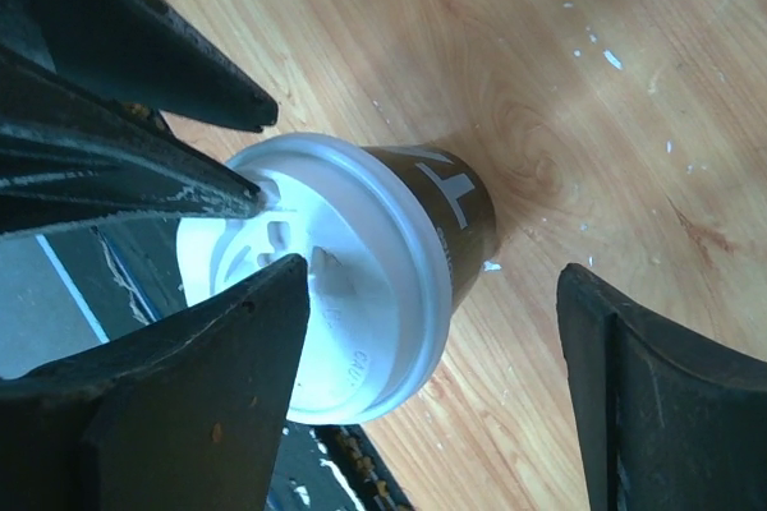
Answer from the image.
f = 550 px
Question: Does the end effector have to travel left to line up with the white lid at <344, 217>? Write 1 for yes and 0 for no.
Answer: 1

